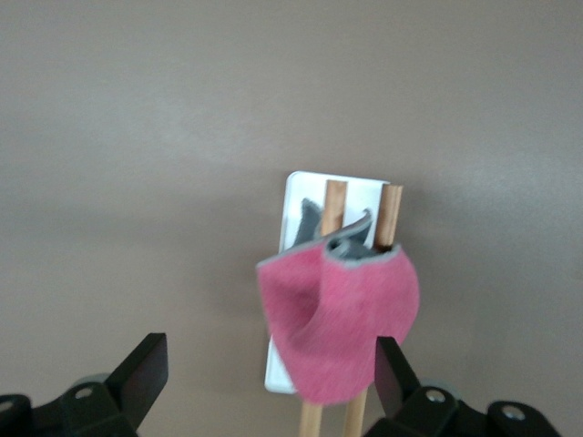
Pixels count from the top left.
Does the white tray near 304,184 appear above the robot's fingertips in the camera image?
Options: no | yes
yes
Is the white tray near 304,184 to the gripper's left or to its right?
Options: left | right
right
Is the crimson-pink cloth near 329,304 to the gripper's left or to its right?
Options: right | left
right
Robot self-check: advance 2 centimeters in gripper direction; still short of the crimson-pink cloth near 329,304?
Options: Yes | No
Yes
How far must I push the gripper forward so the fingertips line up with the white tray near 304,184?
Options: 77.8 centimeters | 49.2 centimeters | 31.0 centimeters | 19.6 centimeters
19.6 centimeters
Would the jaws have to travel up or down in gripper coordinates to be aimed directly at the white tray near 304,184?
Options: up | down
up
